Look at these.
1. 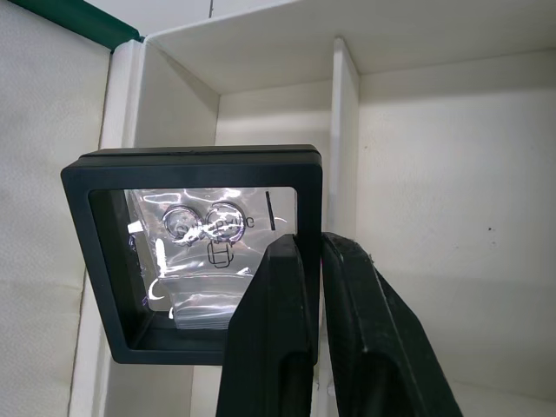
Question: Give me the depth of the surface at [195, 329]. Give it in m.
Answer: 0.119 m from the camera.

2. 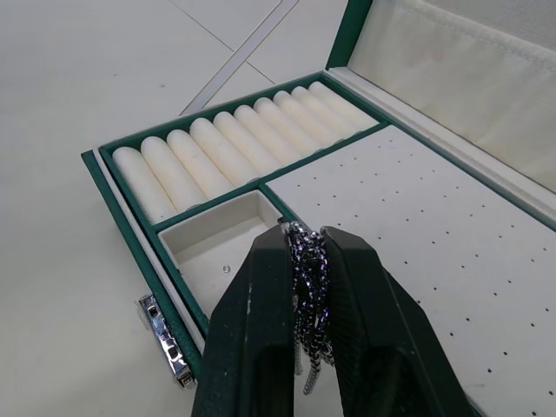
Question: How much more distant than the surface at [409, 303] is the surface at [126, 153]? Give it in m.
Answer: My estimate is 0.104 m.

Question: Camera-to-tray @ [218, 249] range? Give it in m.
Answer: That's 0.157 m.

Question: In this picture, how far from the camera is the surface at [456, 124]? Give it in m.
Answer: I'd estimate 0.197 m.

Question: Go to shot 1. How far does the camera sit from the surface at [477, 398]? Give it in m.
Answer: Somewhere near 0.128 m.

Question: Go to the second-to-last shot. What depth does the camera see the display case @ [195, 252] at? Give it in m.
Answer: Around 0.111 m.

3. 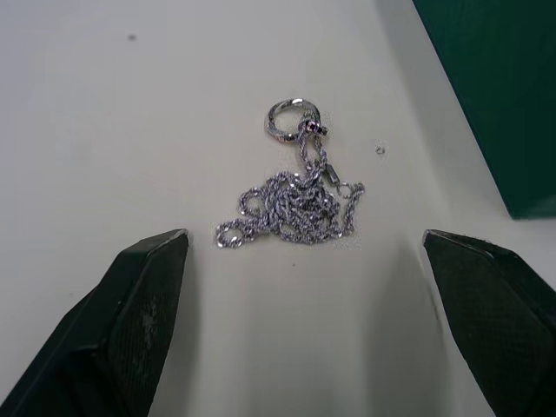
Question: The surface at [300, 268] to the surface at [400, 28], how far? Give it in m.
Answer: It comes to 0.132 m.

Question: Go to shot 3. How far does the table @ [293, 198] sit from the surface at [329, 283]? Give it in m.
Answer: 0.030 m or so.

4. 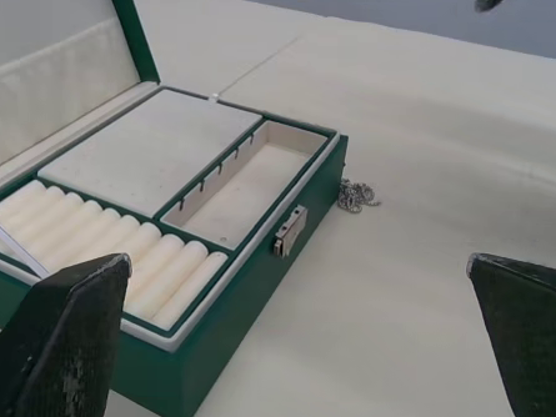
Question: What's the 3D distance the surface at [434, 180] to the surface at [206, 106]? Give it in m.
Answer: Roughly 0.202 m in a straight line.

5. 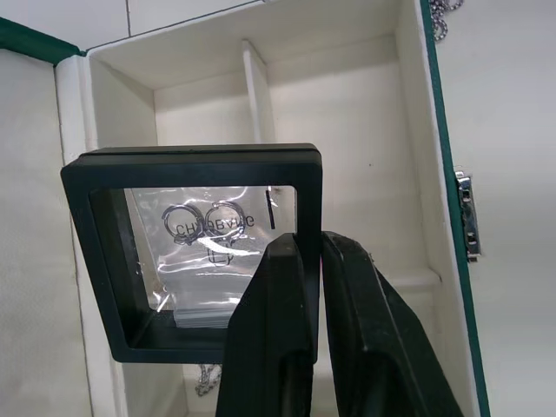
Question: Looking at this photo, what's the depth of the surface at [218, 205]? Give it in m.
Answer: The depth is 0.106 m.

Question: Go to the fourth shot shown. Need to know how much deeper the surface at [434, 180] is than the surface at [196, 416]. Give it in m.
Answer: The surface at [434, 180] is farther by 0.171 m.

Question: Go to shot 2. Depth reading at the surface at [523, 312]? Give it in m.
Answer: Depth: 0.118 m.

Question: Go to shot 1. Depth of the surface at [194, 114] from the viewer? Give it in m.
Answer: The camera is 0.171 m from the surface at [194, 114].

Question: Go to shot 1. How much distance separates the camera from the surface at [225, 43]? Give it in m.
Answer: 0.142 m or so.

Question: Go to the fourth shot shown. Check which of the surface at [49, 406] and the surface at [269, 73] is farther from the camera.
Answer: The farther one is the surface at [269, 73].

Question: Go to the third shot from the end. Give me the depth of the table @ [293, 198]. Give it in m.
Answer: 0.112 m or so.

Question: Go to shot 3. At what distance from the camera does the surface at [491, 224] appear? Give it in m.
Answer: About 0.117 m from the camera.

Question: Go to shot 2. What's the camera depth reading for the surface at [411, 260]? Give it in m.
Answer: Roughly 0.131 m.

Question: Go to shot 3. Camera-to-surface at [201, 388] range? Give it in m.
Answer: Roughly 0.091 m.

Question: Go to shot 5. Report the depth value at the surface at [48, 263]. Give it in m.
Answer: Its depth is about 0.164 m.

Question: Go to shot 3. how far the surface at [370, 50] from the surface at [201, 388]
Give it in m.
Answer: Best guess: 0.151 m.

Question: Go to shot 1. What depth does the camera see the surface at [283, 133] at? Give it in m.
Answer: 0.177 m, roughly.

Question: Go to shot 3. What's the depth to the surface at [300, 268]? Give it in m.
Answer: Its depth is about 0.108 m.

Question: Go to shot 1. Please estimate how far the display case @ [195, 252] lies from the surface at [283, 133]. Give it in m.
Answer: Best guess: 0.090 m.

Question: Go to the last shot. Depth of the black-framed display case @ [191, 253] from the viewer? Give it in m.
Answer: It's roughly 0.112 m from the lens.

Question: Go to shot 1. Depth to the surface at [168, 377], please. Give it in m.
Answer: 0.158 m, roughly.

